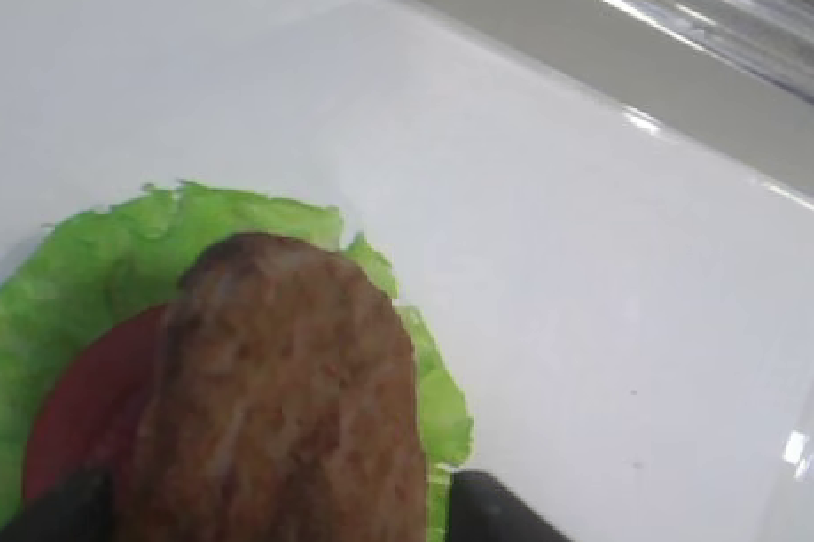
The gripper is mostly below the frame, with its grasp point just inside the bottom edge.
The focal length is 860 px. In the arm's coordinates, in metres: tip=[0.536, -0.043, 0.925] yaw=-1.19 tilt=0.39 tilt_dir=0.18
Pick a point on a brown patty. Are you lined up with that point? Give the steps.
Brown patty: pixel (279, 491)
Going straight down, the gripper lands at: (283, 535)
Gap right in the picture ≈ -0.001 m
Gap up in the picture ≈ 0.007 m
Picture right, in the arm's axes = (cos(yaw), sin(yaw)) = (cos(-1.19), sin(-1.19)) = (0.372, -0.928)
Picture up, in the arm's axes = (-sin(yaw), cos(yaw)) = (0.928, 0.372)
Move = gap right × picture right + gap up × picture up = -0.001 × (0.372, -0.928) + 0.007 × (0.928, 0.372) = (0.006, 0.004) m
New position = tip + move = (0.536, -0.043) + (0.006, 0.004) = (0.542, -0.039) m
Distance to move = √(0.006² + 0.004²) = 0.007 m
Lined up (within 0.02 m)? 0.007 < 0.02, so yes
